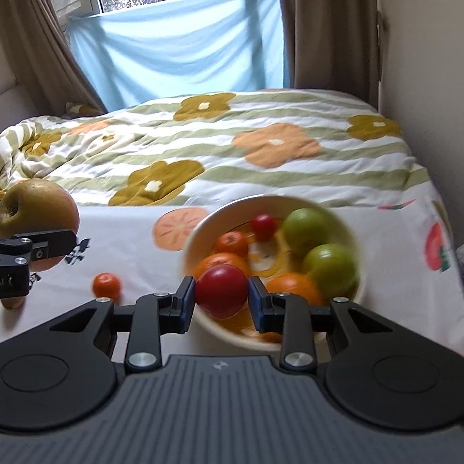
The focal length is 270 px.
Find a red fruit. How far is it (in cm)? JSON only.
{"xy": [222, 287], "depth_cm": 13.2}
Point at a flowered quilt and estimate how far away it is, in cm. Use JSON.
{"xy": [319, 145], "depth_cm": 79.8}
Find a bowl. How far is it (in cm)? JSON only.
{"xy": [274, 258], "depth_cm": 30.3}
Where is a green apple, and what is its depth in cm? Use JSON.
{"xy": [329, 265], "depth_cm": 22.9}
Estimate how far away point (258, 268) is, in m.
0.30
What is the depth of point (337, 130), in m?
0.85
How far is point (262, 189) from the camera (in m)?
0.69
